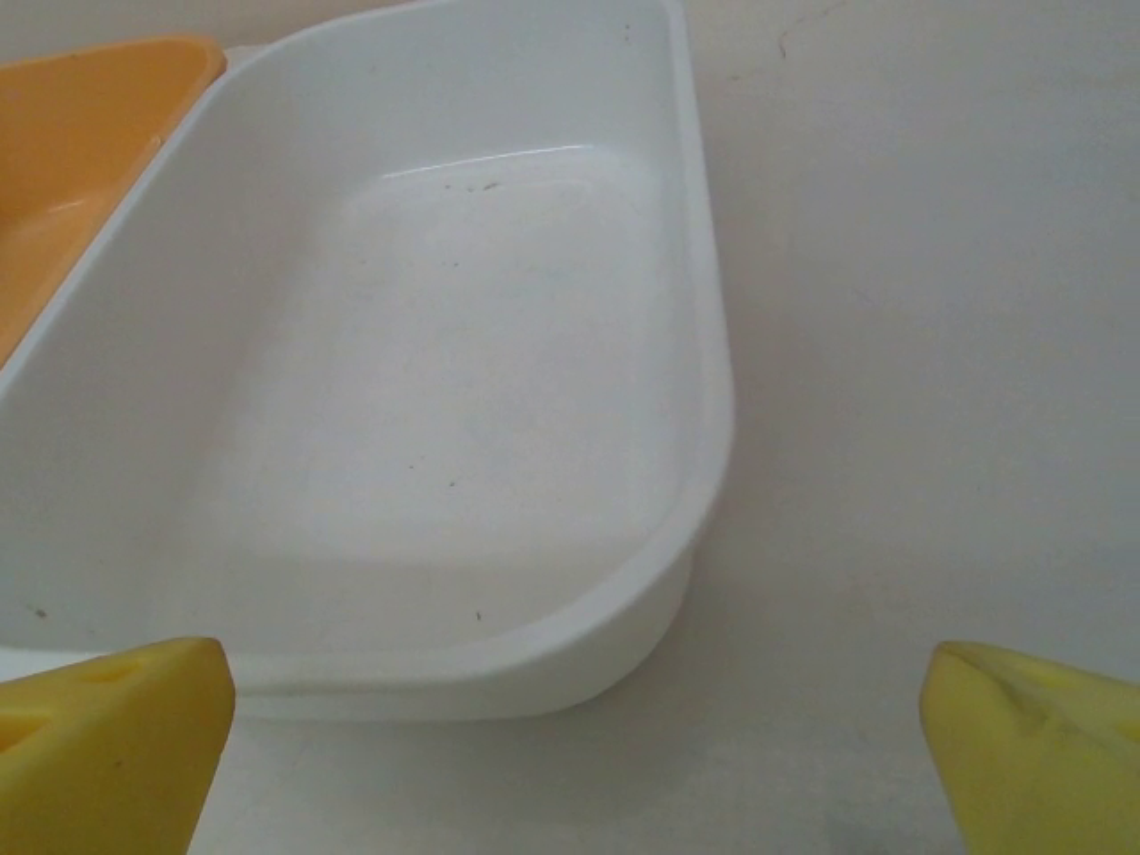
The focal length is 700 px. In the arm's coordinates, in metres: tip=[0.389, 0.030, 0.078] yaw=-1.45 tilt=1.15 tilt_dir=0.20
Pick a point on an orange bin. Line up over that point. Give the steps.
Orange bin: at (89, 114)
Going straight down, the gripper lands at: (626, 784)
Error right in the picture ≈ -0.217 m
Error up in the picture ≈ 0.258 m
Picture right, in the arm's axes = (cos(yaw), sin(yaw)) = (cos(-1.45), sin(-1.45)) = (0.121, -0.993)
Picture up, in the arm's axes = (-sin(yaw), cos(yaw)) = (0.993, 0.121)
Move = error right * picture right + error up * picture up = -0.217 * (0.121, -0.993) + 0.258 * (0.993, 0.121) = (0.230, 0.247) m
Goal = tip + move = (0.389, 0.030) + (0.230, 0.247) = (0.619, 0.277) m
Distance to move = sqrt(0.230^2 + 0.247^2) = 0.338 m
Already lined up (within 0.02 m)? 0.338 >= 0.02, so no
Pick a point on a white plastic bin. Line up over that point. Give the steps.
White plastic bin: at (366, 410)
Going straight down, the gripper lands at: (626, 784)
Error right in the picture ≈ -0.077 m
Error up in the picture ≈ 0.107 m
Picture right, in the arm's axes = (cos(yaw), sin(yaw)) = (cos(-1.45), sin(-1.45)) = (0.121, -0.993)
Picture up, in the arm's axes = (-sin(yaw), cos(yaw)) = (0.993, 0.121)
Move = error right * picture right + error up * picture up = -0.077 * (0.121, -0.993) + 0.107 * (0.993, 0.121) = (0.097, 0.089) m
Goal = tip + move = (0.389, 0.030) + (0.097, 0.089) = (0.486, 0.119) m
Distance to move = sqrt(0.097^2 + 0.089^2) = 0.132 m
Already lined up (within 0.02 m)? 0.132 >= 0.02, so no
